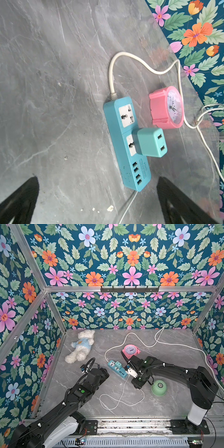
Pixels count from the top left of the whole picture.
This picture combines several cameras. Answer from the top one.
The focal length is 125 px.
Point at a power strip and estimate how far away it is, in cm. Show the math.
Pixel: (118, 139)
Opposite edges: (116, 99), (140, 191)
Size in pixels = sqrt((140 - 116)^2 + (191 - 99)^2) = 95 px
Actual size: about 15.8 cm
Distance from the camera = focal length * actual size / size in pixels = 125 * 15.8 / 95 = 20.8 cm
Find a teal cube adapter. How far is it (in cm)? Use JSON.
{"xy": [150, 142], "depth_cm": 20.5}
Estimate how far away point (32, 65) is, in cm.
17.2
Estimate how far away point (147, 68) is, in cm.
34.4
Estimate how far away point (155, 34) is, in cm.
40.4
